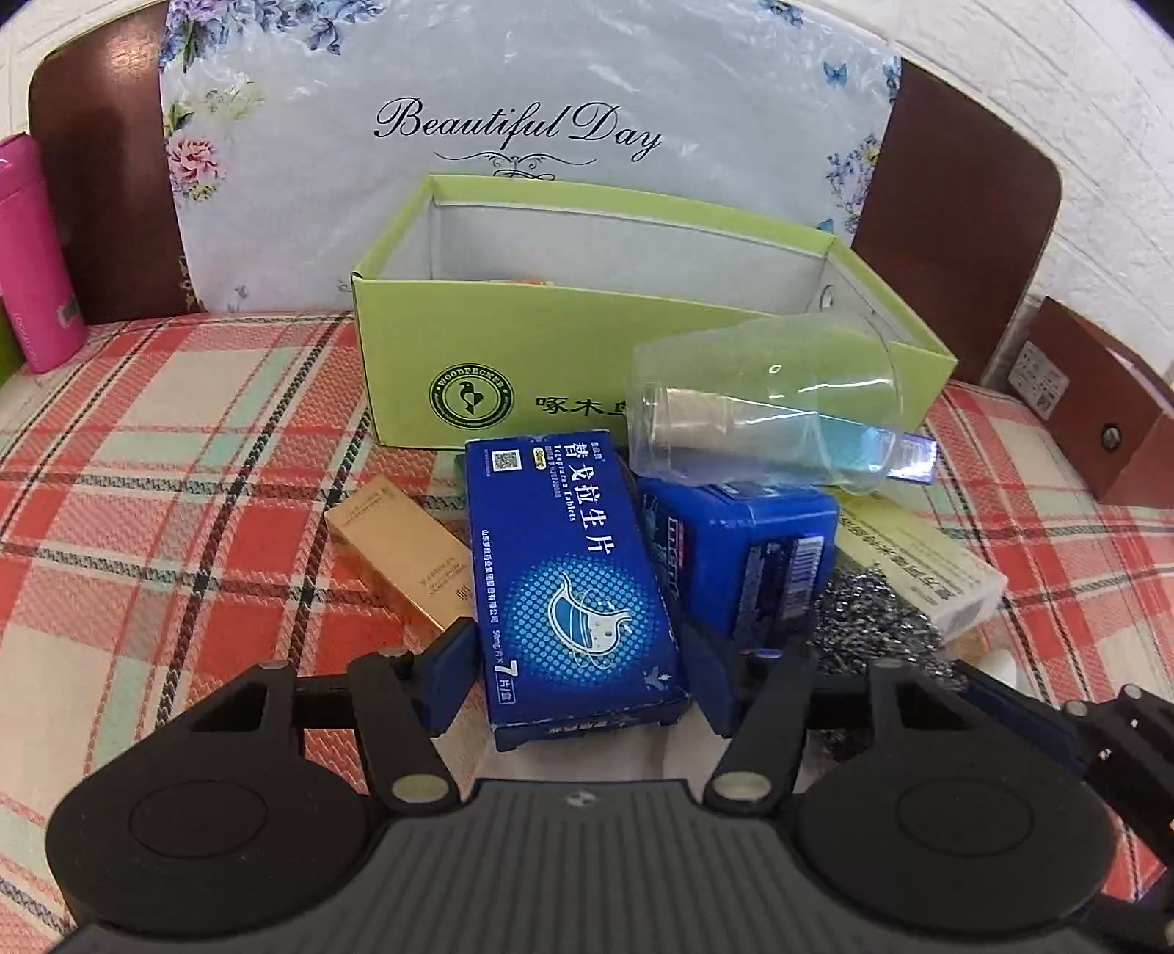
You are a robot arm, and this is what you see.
the blue pill box located at (572, 621) aperture needed	2.1 inches.
nearer of the blue pill box located at (572, 621) and the green box located at (467, 352)	The blue pill box.
